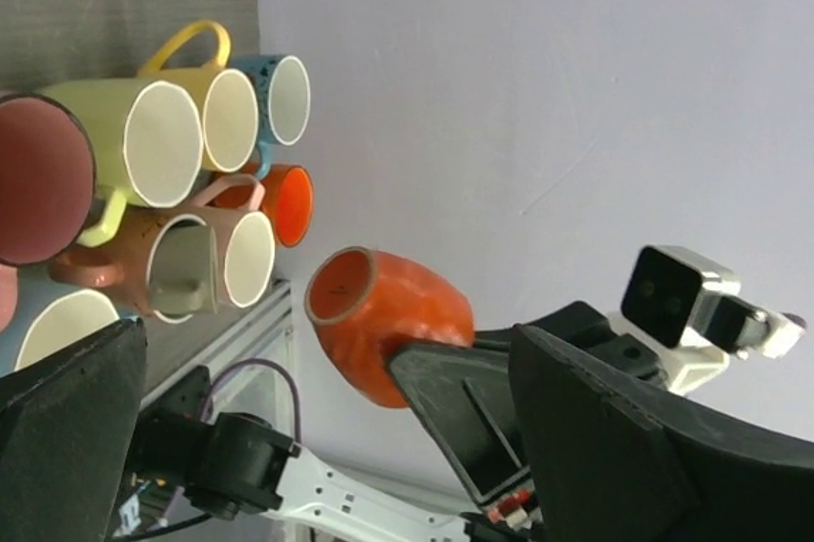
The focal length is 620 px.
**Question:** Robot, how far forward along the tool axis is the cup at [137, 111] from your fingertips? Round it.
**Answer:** Approx. 24 cm.

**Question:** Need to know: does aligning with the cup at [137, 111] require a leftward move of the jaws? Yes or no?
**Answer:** Yes.

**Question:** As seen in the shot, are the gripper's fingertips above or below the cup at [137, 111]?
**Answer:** Below.

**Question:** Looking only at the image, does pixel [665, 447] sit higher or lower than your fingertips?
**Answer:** Lower.

